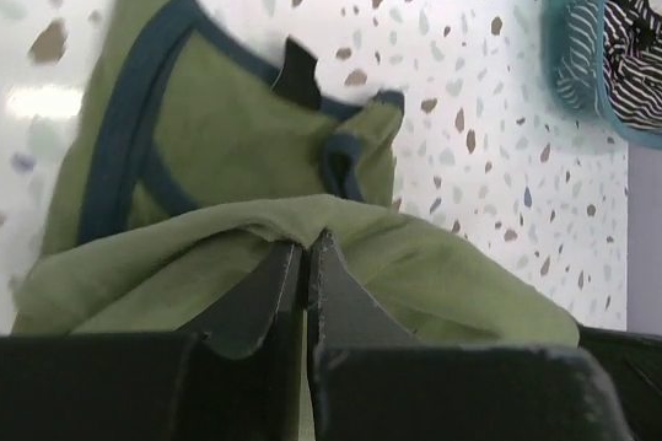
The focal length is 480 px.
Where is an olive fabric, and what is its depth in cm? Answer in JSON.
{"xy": [193, 124], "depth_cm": 29.0}
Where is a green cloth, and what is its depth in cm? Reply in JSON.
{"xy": [149, 278], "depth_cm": 17.7}
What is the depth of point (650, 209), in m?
0.616
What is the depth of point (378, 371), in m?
0.032
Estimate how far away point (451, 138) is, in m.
0.417
